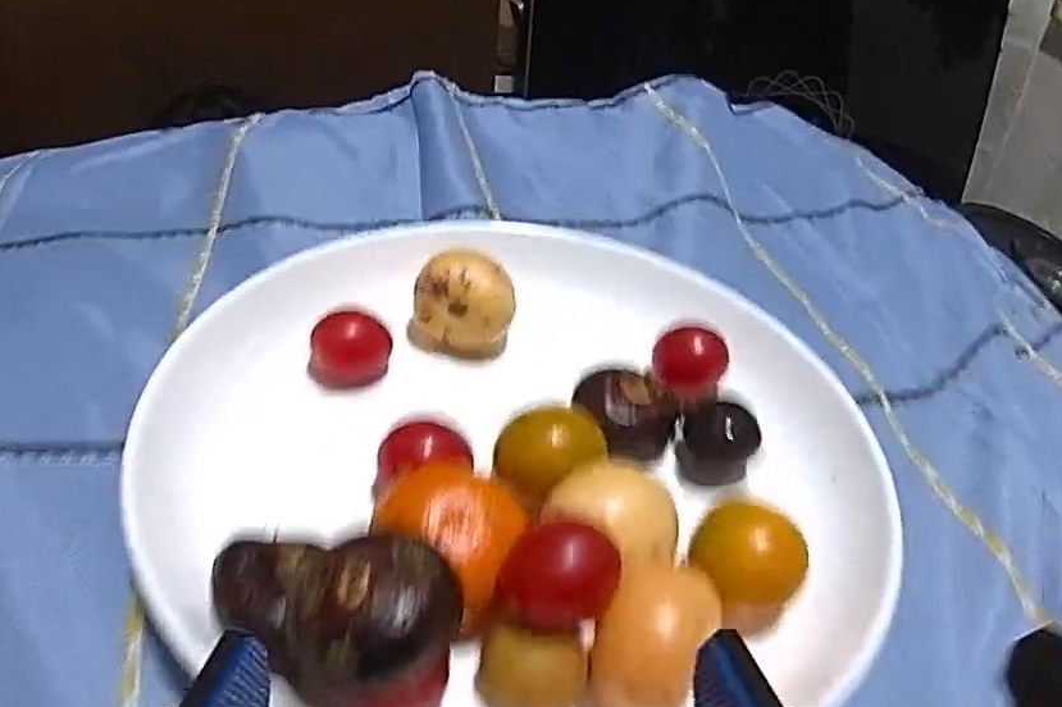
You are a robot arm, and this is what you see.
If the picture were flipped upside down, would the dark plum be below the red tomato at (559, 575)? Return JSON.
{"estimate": "yes"}

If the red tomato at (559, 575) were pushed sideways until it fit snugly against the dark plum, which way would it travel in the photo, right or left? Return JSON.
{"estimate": "right"}

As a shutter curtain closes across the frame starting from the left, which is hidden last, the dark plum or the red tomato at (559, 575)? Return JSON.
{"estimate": "the dark plum"}

